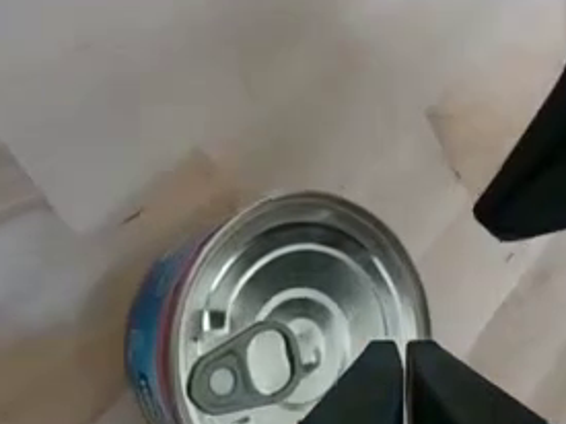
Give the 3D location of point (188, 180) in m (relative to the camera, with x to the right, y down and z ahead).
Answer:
(-0.029, -0.010, 0.215)

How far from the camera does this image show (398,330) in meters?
0.194

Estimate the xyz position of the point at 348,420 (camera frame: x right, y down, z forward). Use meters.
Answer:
(0.007, 0.024, 0.074)

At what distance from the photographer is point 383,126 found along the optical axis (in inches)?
10.28

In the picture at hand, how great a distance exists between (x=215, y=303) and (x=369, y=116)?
0.117 m

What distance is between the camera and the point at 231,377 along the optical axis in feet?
0.558

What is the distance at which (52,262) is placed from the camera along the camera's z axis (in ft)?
0.626

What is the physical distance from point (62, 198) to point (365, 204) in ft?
0.360

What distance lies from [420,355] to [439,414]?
1.8cm

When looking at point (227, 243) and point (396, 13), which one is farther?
point (396, 13)

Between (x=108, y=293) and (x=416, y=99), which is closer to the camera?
(x=108, y=293)

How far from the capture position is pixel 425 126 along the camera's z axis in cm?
27.4

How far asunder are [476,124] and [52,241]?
0.185 m

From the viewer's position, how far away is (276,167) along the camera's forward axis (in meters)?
0.233

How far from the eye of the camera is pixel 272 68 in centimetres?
23.7

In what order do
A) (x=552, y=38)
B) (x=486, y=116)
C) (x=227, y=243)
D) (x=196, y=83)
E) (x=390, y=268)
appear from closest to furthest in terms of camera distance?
(x=227, y=243) < (x=390, y=268) < (x=196, y=83) < (x=486, y=116) < (x=552, y=38)

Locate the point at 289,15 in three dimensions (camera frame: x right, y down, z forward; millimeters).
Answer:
(3, -70, 243)

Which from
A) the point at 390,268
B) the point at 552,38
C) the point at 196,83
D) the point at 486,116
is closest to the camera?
the point at 390,268

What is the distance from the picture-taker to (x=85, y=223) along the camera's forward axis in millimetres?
197

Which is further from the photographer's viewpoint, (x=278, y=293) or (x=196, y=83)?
(x=196, y=83)

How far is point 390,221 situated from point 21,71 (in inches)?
5.41

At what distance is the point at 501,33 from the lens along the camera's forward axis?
0.307 meters
